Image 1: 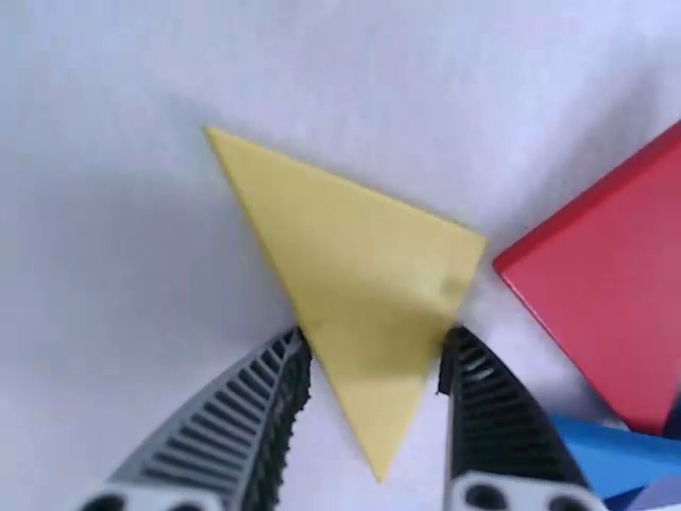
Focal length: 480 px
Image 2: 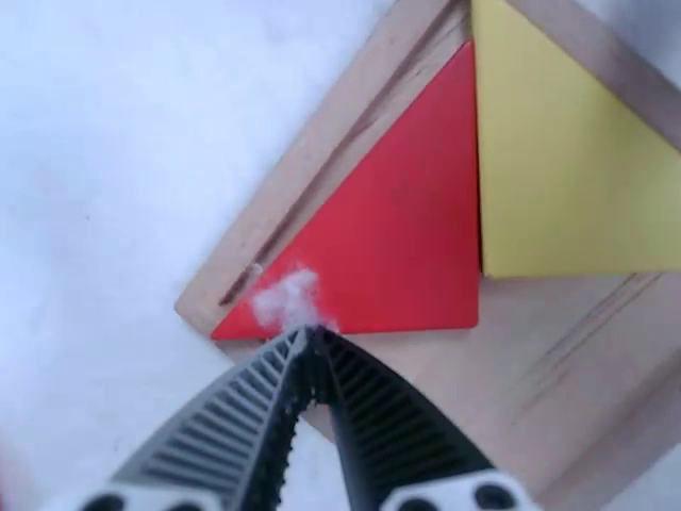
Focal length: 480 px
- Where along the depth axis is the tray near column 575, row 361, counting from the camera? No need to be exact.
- about 13 cm
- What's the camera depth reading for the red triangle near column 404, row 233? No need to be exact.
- about 12 cm
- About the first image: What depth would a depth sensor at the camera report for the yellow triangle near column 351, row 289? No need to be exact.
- about 12 cm
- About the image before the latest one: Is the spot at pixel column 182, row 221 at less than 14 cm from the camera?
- yep
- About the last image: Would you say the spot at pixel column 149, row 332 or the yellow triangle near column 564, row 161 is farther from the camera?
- the spot at pixel column 149, row 332
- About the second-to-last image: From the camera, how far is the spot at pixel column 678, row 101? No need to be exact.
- about 11 cm
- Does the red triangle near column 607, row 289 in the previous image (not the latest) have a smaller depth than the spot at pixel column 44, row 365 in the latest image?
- yep
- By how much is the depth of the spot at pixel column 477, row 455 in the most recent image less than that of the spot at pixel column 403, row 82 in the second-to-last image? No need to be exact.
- 2 cm
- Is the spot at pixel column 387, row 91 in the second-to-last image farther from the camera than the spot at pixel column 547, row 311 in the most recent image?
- nope
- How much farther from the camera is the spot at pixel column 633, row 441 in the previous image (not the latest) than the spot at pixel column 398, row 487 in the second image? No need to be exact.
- 4 cm
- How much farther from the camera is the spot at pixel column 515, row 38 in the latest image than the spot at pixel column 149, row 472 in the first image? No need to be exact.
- 3 cm
